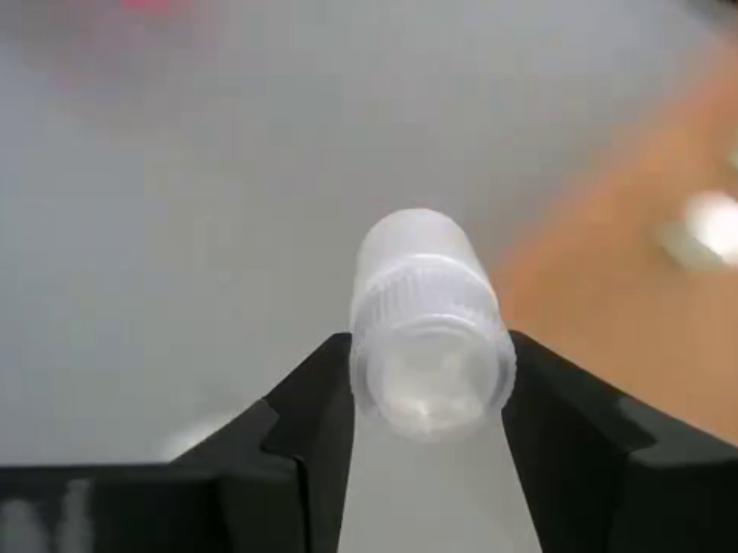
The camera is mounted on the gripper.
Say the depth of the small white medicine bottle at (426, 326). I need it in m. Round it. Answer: 0.10 m
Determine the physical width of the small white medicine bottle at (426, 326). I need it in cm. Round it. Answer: 3 cm
